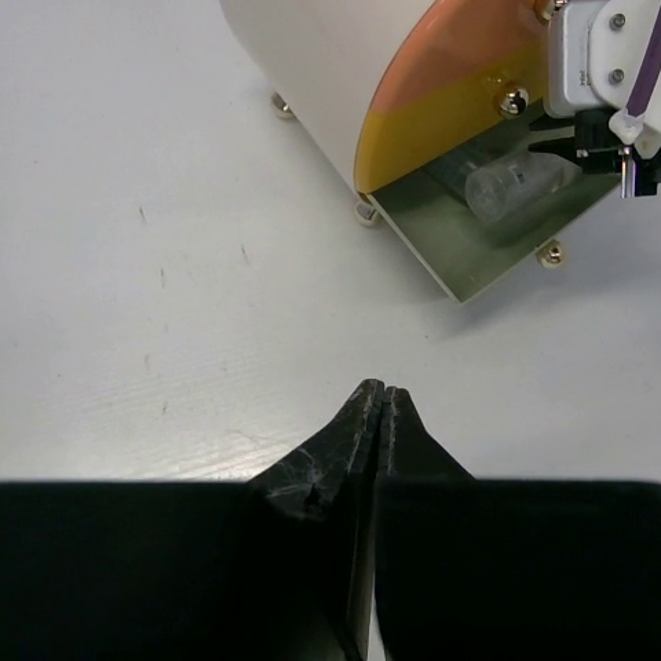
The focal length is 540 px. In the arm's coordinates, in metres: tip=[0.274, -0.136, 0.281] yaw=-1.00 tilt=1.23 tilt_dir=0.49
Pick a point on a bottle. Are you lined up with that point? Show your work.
Bottle: at (504, 186)
Where the gripper would land if it went straight down: (323, 477)
Error right in the image ≈ 0.110 m
Error up in the image ≈ 0.193 m
Image right, in the arm's axes = (cos(yaw), sin(yaw)) = (cos(-1.00), sin(-1.00)) = (0.540, -0.841)
Image up, in the arm's axes = (-sin(yaw), cos(yaw)) = (0.841, 0.540)
Move = error right × image right + error up × image up = 0.110 × (0.540, -0.841) + 0.193 × (0.841, 0.540) = (0.222, 0.012) m
New position = tip + move = (0.274, -0.136) + (0.222, 0.012) = (0.496, -0.124) m
Distance to move = √(0.222² + 0.012²) = 0.222 m
Lined up (within 0.02 m)? 0.222 ≥ 0.02, so no
